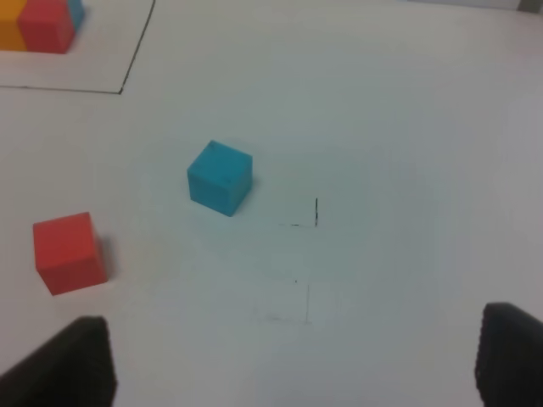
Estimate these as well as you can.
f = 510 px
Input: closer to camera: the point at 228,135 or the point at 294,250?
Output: The point at 294,250
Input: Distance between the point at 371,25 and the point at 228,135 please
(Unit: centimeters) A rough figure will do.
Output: About 26 centimetres
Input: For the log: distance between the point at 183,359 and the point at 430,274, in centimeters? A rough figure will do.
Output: About 20 centimetres
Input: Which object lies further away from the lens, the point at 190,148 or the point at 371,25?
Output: The point at 371,25
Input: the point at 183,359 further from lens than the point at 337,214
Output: No
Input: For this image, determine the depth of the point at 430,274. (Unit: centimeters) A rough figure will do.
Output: About 41 centimetres
